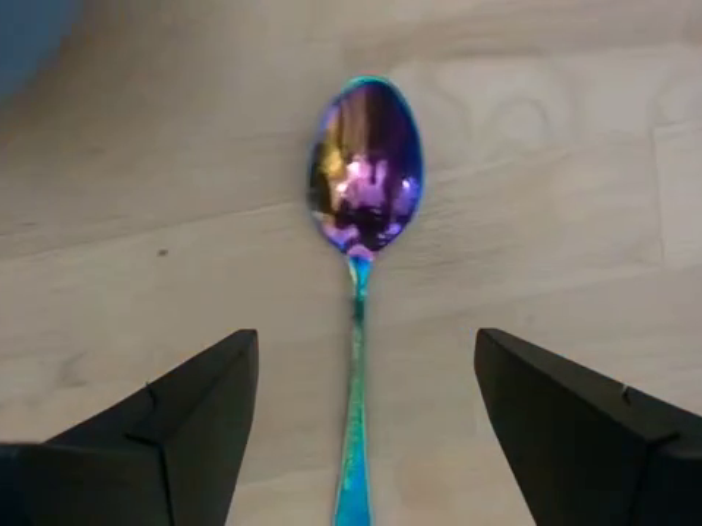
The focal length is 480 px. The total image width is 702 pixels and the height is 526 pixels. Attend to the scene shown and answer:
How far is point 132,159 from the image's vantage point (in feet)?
0.49

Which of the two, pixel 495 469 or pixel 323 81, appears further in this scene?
pixel 495 469

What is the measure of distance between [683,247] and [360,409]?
126 millimetres

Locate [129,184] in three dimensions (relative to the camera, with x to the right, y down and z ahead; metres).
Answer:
(-0.073, -0.026, 0.151)

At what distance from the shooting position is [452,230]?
163 millimetres

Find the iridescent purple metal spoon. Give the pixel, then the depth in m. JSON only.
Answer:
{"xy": [361, 192], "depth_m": 0.145}

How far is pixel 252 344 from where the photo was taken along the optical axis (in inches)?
3.83

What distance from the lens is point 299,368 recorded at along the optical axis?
0.17 m

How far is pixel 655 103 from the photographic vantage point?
163 millimetres

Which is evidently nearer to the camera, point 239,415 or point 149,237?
point 239,415

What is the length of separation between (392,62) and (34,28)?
3.94 inches

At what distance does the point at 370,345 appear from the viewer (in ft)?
0.55

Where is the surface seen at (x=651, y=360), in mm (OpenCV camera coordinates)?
(108, 35, 176)

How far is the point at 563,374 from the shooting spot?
81 millimetres

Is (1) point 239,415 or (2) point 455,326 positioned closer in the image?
(1) point 239,415

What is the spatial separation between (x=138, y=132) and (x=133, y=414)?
11.4 centimetres

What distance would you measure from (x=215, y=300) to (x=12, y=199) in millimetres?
75

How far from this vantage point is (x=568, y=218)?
16.6 cm
